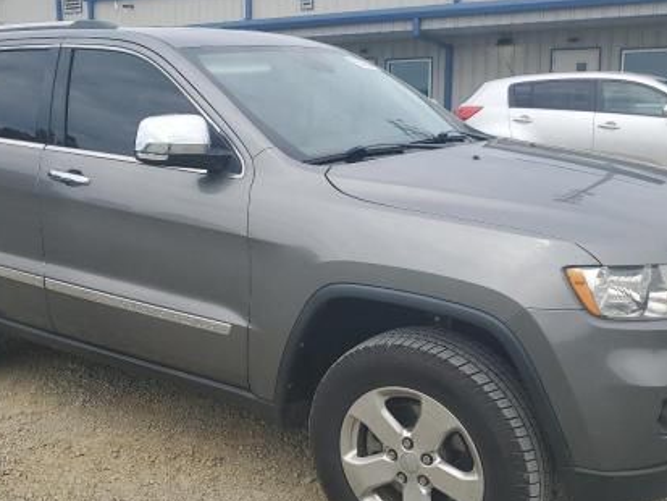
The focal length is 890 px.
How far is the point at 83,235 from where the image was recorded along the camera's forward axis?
11.9 feet

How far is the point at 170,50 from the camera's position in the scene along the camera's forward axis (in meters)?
3.58

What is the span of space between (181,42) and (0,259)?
1.31 metres

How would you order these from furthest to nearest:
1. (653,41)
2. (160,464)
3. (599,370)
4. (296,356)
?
(653,41)
(160,464)
(296,356)
(599,370)

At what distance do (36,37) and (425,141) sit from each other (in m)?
1.86

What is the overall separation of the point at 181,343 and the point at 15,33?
1870mm

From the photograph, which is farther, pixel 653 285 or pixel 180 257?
pixel 180 257

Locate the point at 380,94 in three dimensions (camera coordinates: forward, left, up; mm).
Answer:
(4080, -211, 709)

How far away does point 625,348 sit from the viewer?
2.55 metres

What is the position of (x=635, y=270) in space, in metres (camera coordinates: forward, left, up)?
(2.62, -0.87, -0.06)

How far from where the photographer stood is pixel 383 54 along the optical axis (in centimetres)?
1872

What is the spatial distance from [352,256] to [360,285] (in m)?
0.10

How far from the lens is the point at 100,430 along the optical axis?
4.05 m

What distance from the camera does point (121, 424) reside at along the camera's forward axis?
4122 mm

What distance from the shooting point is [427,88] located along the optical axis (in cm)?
1811

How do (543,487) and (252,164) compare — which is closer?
(543,487)

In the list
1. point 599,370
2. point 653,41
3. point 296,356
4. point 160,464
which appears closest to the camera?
point 599,370

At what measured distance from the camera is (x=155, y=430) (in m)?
4.05

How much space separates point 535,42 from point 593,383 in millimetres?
15261

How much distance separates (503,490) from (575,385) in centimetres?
39

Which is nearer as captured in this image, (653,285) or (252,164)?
(653,285)

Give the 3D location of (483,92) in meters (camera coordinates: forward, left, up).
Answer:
(11.21, -1.86, 1.96)

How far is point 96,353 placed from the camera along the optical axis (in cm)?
378
